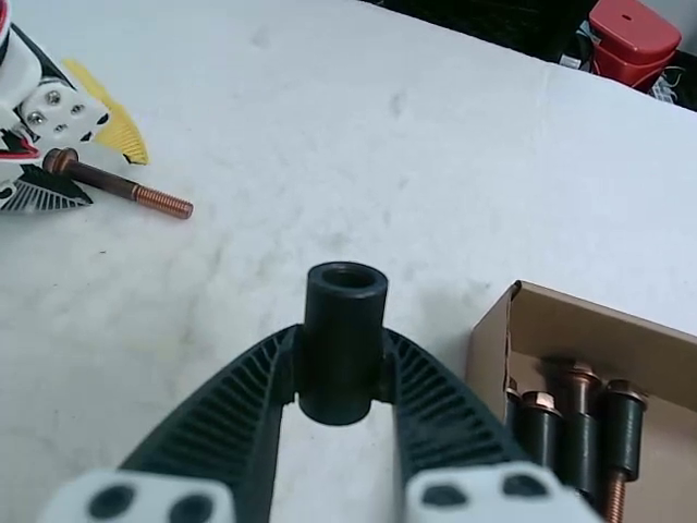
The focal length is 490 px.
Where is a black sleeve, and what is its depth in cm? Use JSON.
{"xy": [346, 306], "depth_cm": 11.8}
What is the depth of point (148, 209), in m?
0.261
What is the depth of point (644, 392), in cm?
25.5
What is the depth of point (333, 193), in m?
0.294
